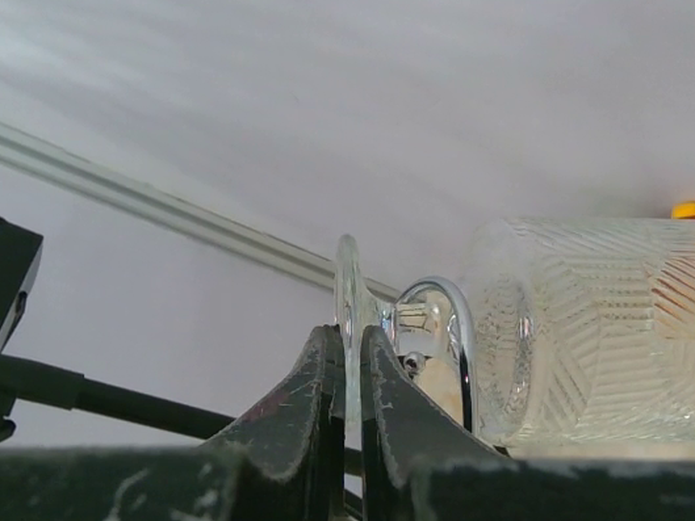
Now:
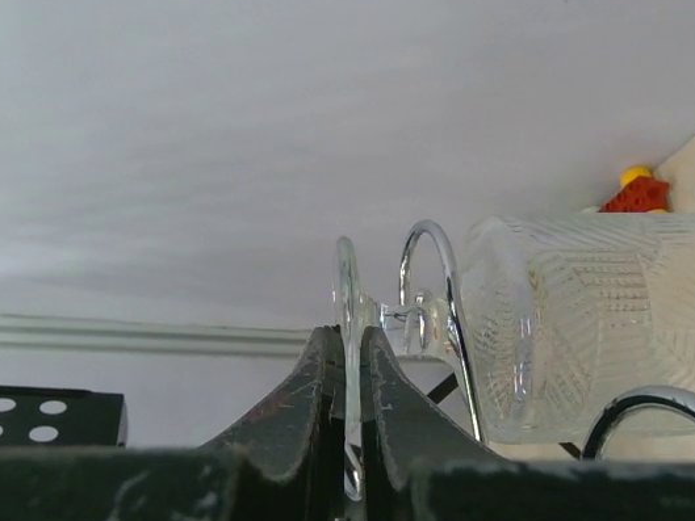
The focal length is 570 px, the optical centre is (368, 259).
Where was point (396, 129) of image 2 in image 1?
[476, 57]
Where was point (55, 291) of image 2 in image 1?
out of view
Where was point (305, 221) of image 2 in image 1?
[321, 120]
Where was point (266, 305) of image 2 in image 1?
[235, 193]
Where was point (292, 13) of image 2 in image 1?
out of view
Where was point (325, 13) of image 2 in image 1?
out of view
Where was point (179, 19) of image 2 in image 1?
out of view
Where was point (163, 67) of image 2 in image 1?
out of view
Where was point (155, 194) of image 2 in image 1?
[159, 19]
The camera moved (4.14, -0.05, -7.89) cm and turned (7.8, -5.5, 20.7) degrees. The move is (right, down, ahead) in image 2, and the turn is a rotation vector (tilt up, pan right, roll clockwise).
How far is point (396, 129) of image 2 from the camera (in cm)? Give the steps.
In image 1: (476, 57)
Lens distortion: small
Without the rotation = (476, 57) rotated by (-7.8, 5.5, -20.7) degrees = (463, 103)
Disparity in x = 463 − 396 = 67 px
Pixels from centre = 463 − 368 = 95 px
Depth = (focal length × move right − pixels from centre × move ahead) / disparity = (570 × 4.14 − 95 × (-7.89)) / 67 = (2359.8 − (-749.55)) / 67 = 3109.35 / 67 = 46.4 cm
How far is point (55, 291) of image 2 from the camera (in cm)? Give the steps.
In image 1: out of view, so can't triangulate
Depth by eye ≈ 63.2 cm
